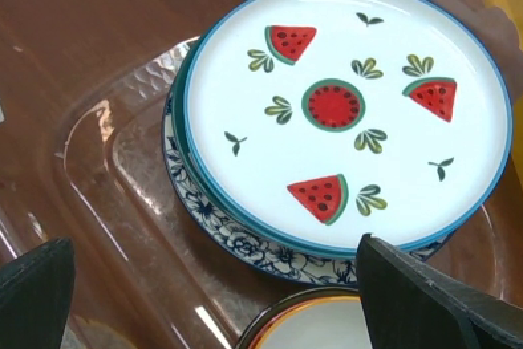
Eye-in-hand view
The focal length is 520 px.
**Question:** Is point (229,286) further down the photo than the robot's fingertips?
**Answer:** Yes.

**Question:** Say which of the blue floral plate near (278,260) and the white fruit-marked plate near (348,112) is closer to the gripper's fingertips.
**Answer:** If you compare the blue floral plate near (278,260) and the white fruit-marked plate near (348,112), the one nearest the gripper jaws is the blue floral plate.

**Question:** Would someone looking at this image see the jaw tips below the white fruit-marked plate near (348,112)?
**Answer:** Yes.

